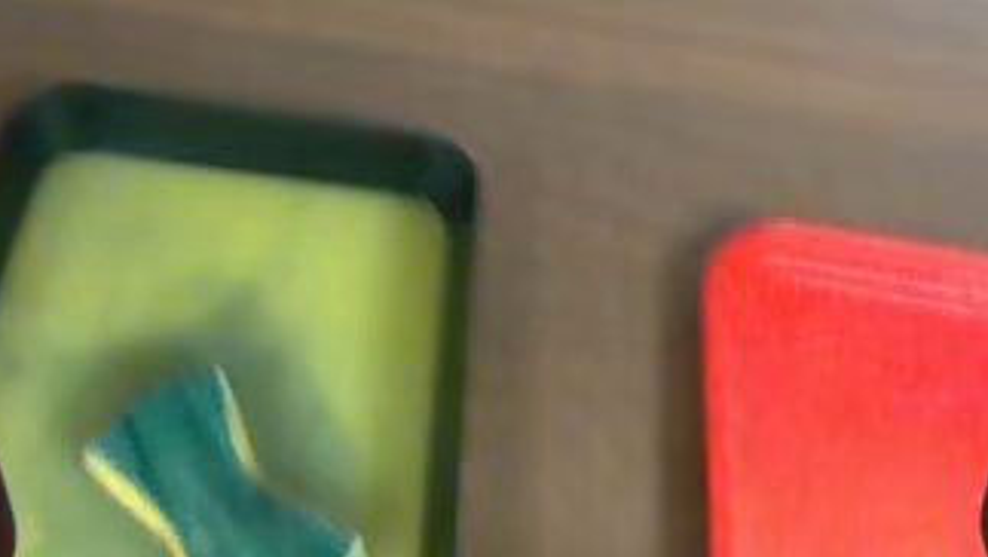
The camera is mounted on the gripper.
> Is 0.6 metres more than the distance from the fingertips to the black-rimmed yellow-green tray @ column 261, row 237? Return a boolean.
true
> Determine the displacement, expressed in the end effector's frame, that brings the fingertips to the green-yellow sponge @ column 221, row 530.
0.092 metres left, 0.185 metres down, 0.161 metres forward
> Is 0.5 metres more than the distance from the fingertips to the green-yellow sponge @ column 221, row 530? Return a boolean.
true
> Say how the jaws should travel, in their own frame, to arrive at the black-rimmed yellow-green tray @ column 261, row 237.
0.104 metres left, 0.153 metres down, 0.288 metres forward
